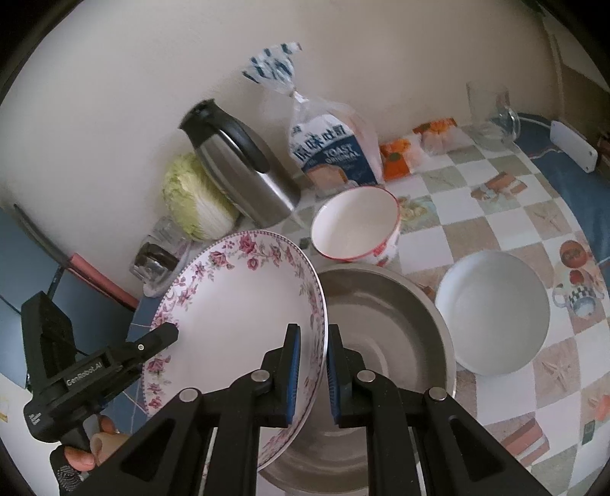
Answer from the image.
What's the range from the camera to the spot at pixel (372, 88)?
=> 34.2cm
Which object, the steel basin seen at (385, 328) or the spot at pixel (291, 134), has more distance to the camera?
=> the spot at pixel (291, 134)
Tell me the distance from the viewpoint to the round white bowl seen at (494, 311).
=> 17.1cm
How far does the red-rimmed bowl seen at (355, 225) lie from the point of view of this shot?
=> 31.9cm
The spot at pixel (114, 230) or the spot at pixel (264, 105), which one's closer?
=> the spot at pixel (264, 105)
